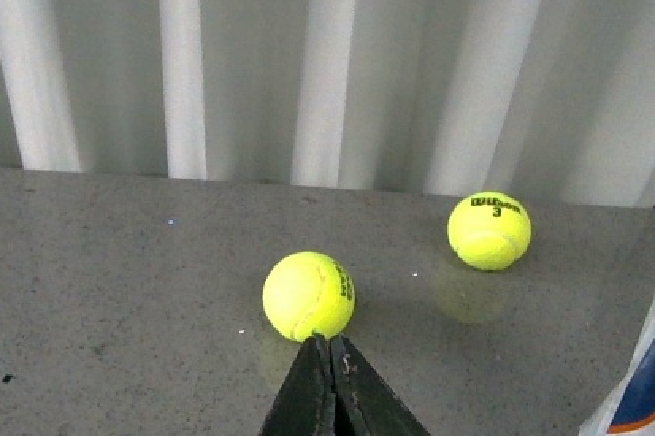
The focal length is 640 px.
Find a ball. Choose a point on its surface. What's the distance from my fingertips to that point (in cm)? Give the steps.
Where the fingertips would meet: at (313, 361), depth ≈ 10.2 cm
Ball: at (310, 297), depth ≈ 44.3 cm
Ahead = object depth - fingertip depth = 44.3 - 10.2 = 34.1 cm
Right of the fingertips ≈ 2.7 cm
Down from the fingertips ≈ 2.7 cm
Straight-line distance = sqrt(ahead^2 + right^2 + down^2) = sqrt(34.1^2 + 2.7^2 + 2.7^2) = 34.3 cm
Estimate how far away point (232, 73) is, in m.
0.613
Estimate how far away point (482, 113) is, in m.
0.613
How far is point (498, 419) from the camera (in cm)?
42.5
